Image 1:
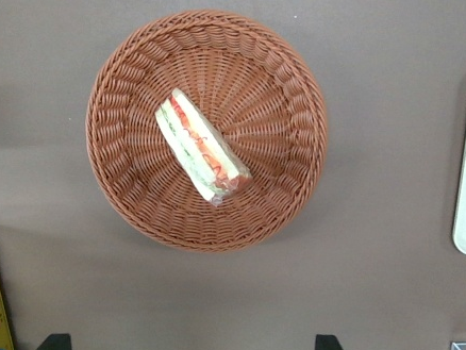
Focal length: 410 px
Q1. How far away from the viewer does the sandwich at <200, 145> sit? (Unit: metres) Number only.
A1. 0.469

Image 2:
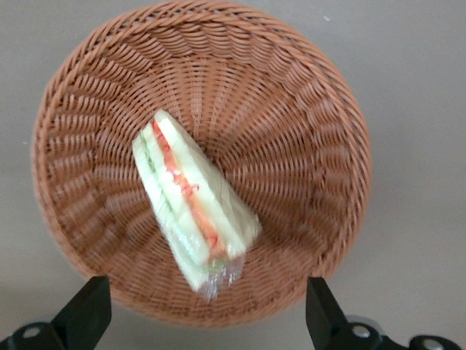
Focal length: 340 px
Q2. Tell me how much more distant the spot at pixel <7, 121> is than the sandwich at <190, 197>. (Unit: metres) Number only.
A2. 0.078

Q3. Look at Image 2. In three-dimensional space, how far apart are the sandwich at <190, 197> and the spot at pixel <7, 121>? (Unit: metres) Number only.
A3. 0.218

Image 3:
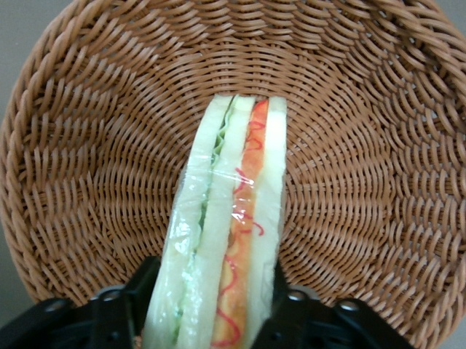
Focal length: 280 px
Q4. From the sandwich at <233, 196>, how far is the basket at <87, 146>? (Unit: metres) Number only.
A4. 0.125

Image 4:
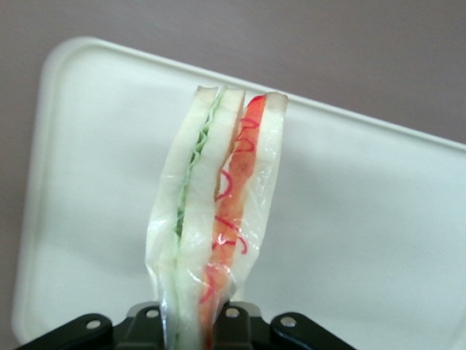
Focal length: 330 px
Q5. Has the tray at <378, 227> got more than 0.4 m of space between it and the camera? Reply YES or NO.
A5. NO.

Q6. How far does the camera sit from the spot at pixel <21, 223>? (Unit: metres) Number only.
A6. 0.262

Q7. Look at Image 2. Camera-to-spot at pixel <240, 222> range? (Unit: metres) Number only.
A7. 0.257

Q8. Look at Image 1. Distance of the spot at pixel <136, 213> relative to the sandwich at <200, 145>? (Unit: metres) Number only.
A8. 0.140

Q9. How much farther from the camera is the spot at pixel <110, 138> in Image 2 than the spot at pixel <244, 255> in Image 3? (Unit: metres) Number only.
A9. 0.203

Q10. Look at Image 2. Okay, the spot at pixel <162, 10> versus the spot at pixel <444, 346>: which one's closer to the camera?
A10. spot at pixel <444, 346>

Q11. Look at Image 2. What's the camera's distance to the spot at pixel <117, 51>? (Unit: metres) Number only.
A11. 0.272

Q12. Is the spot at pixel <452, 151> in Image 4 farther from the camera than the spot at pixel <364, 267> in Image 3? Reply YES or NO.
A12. YES.

